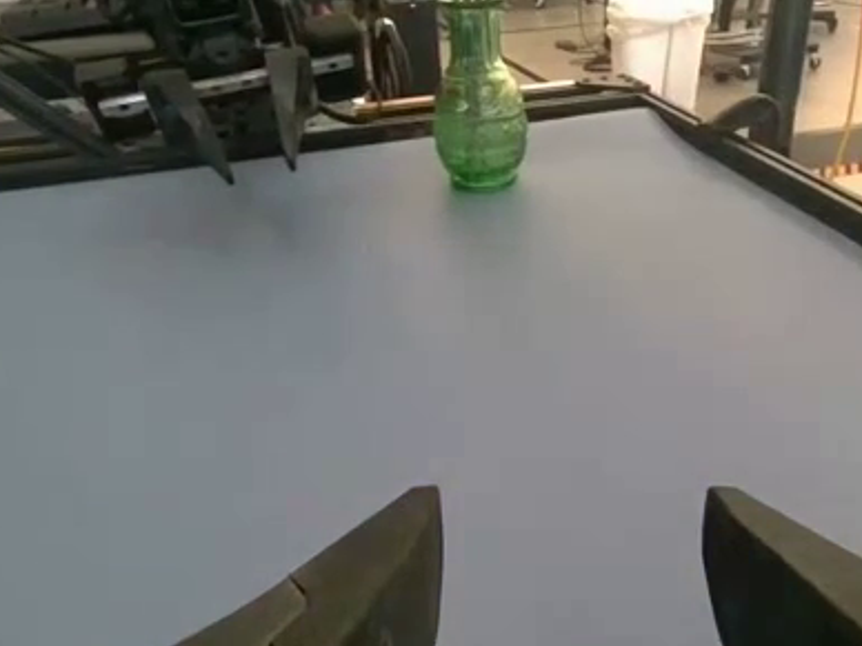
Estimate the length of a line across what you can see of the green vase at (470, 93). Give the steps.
True size ~ 6.1 cm
Edges: (438, 93), (520, 93)
Size in the image = 520 - 438 = 82 px
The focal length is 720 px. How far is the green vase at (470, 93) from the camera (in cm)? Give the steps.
Depth = focal length * true size / size in the image = 720 * 6.1 / 82 = 53.6 cm
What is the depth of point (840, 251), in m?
0.428
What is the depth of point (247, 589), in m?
0.244
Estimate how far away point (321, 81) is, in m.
0.517
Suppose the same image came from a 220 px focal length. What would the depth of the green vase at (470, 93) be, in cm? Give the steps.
Depth = focal length * true size / size in the image = 220 * 6.1 / 82 = 16.4 cm
